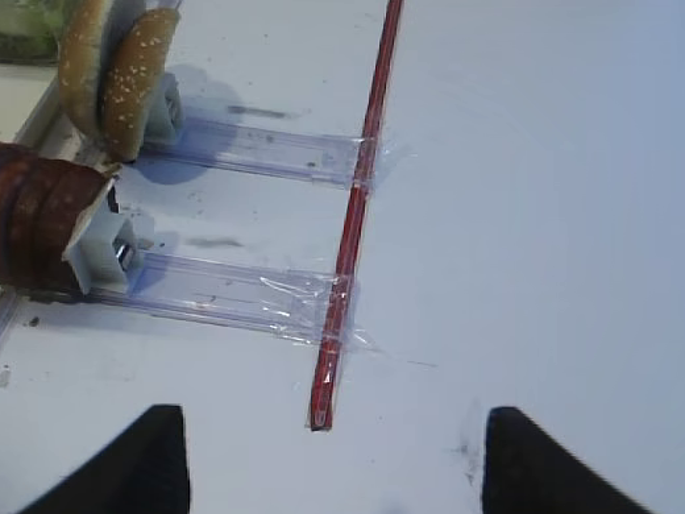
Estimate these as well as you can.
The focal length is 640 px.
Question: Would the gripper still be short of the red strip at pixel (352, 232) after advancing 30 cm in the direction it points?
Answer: no

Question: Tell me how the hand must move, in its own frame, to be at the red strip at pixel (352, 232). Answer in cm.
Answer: It's 1 cm right, 4 cm down and 25 cm forward.

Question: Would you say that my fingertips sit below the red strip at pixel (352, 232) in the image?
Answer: Yes.

